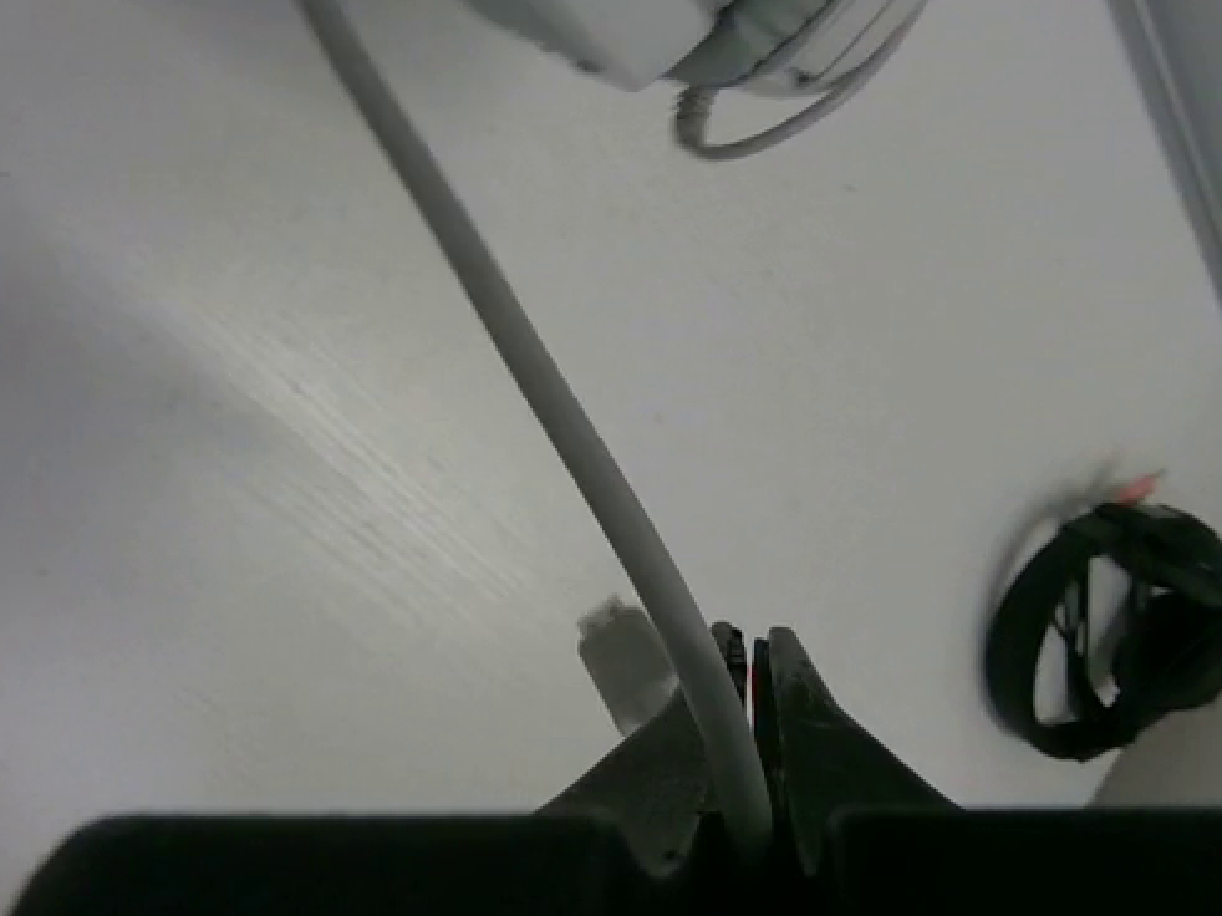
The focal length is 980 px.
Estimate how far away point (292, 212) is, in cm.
32.7
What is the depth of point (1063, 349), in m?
0.585
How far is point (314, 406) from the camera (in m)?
0.343
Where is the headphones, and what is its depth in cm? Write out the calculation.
Location: (1185, 628)
Edge pixels: (1017, 732), (1214, 535)
Size in pixels = √((1214 - 1017)² + (732 - 535)²) = 279 px
Physical size ≈ 17.7 cm
Distance = focal length × physical size / size in pixels = 980 × 17.7 / 279 = 62.2 cm
